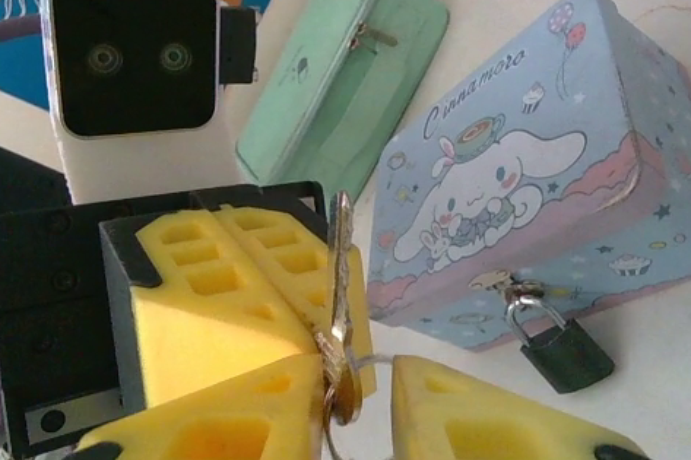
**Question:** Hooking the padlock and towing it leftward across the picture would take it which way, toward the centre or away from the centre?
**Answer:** Toward the centre

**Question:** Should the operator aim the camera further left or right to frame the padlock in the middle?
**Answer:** Right

